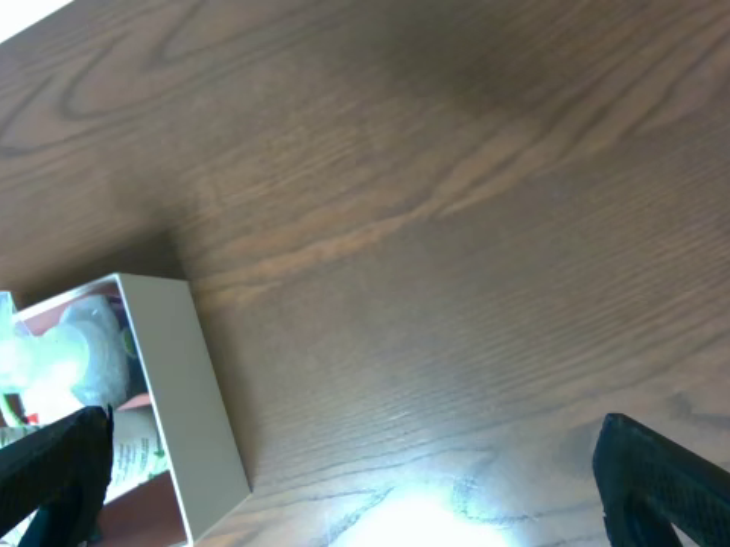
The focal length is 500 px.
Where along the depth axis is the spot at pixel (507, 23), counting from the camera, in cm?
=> 38.9 cm.
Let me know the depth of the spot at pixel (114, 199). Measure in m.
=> 0.450 m.
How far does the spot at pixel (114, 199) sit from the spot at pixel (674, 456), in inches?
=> 18.8 in.
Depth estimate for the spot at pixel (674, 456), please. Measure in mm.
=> 76 mm.
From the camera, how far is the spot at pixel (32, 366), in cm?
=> 26.6 cm.
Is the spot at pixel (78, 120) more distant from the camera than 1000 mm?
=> No.
